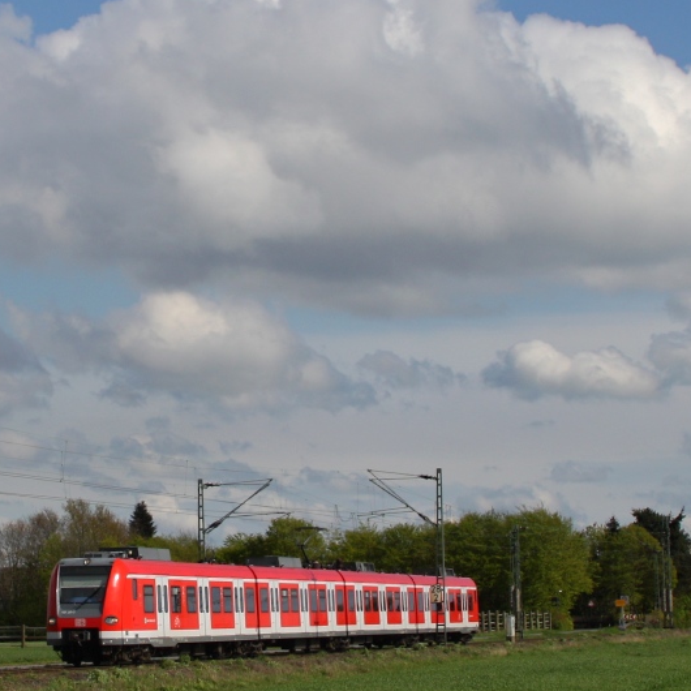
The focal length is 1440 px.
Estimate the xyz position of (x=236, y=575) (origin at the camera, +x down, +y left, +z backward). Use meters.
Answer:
(8.10, 3.87, -51.36)

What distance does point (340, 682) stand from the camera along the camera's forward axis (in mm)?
41817

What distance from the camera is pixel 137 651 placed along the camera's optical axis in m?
44.5

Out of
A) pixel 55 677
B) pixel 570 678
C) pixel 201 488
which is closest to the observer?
pixel 55 677

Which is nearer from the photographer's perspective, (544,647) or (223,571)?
(223,571)

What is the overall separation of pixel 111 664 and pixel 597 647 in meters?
34.2

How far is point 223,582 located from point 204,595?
5.09ft

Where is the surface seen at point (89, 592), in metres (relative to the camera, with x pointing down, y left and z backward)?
(7.33, 7.61, -42.93)

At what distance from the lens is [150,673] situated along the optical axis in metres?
39.1

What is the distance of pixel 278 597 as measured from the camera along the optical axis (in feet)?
180

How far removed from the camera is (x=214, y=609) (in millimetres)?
49179

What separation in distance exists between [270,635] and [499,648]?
15.8m

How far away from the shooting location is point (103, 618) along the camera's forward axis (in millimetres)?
42558

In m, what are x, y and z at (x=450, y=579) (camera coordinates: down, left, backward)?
(11.76, -5.19, -74.49)

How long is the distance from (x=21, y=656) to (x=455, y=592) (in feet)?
77.9

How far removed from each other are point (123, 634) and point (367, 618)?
21.6 m

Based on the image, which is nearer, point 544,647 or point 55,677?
point 55,677

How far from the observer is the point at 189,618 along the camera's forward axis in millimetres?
47171

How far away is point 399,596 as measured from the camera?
67303mm

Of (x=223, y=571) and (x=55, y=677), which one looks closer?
(x=55, y=677)

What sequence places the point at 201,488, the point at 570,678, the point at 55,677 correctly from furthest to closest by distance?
the point at 201,488
the point at 570,678
the point at 55,677

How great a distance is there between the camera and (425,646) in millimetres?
65854

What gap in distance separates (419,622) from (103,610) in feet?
93.4
